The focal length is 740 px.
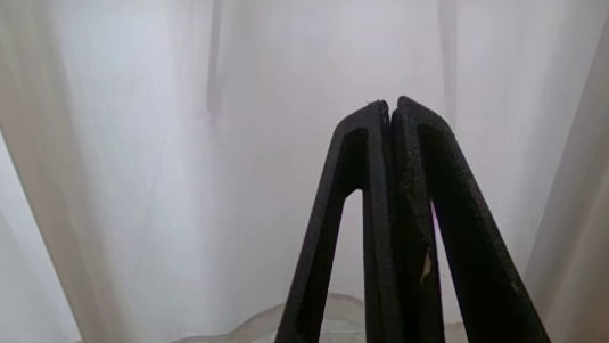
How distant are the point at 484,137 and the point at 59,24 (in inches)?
19.00

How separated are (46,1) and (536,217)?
0.624 metres

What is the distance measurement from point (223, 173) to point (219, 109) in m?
0.100

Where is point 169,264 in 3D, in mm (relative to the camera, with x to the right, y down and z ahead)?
(-176, 122, 959)

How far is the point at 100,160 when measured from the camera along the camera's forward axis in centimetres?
77.5

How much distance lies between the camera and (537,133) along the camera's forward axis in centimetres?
84.3

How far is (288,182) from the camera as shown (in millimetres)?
879

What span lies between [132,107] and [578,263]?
0.549m

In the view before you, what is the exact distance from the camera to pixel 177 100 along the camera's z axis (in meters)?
0.758

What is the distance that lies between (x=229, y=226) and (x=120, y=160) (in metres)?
0.186

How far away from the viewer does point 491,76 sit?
782 mm

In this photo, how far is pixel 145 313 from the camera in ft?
3.267

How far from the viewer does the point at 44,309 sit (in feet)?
3.438

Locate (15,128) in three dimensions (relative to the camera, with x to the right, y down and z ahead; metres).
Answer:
(-0.270, -0.040, 0.688)

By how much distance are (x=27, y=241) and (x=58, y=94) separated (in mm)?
320

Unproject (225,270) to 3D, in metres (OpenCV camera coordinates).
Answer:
(-0.106, 0.135, 0.996)

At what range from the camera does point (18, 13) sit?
623 mm

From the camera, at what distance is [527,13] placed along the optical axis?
28.57 inches
